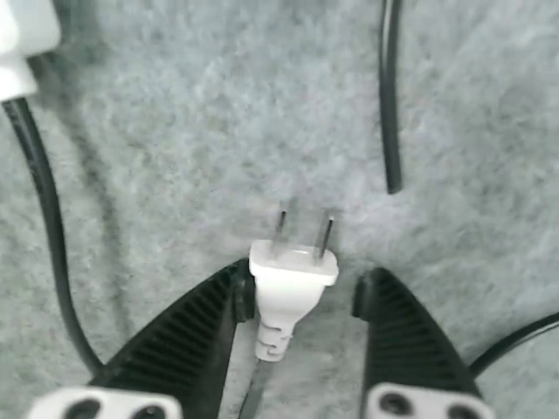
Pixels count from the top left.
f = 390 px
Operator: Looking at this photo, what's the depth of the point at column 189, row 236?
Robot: 11.5cm
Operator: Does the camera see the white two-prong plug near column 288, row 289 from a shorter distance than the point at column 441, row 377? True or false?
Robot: false
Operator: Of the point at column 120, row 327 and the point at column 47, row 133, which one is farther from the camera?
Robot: the point at column 120, row 327
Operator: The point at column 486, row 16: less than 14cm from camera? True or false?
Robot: true
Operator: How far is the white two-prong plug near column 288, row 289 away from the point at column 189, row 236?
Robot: 3.3cm
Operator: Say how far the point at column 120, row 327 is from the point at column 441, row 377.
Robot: 9.8cm
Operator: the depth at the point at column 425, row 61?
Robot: 9.6cm
